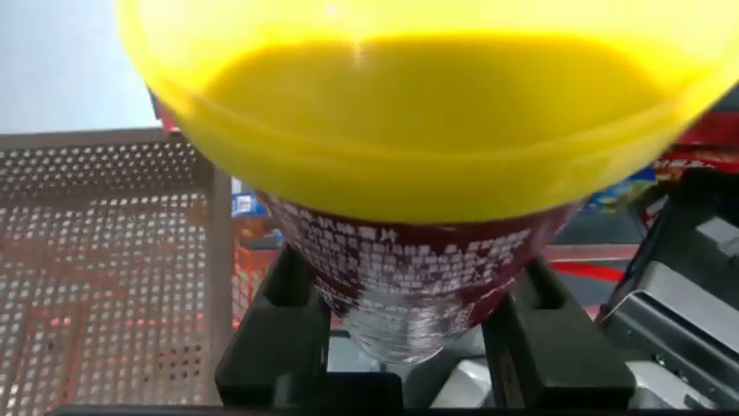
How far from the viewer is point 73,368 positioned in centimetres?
35.4

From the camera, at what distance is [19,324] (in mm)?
360

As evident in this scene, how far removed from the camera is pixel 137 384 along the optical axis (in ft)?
1.17

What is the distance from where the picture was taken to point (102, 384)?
0.35 metres

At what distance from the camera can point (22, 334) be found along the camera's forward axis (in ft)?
1.18
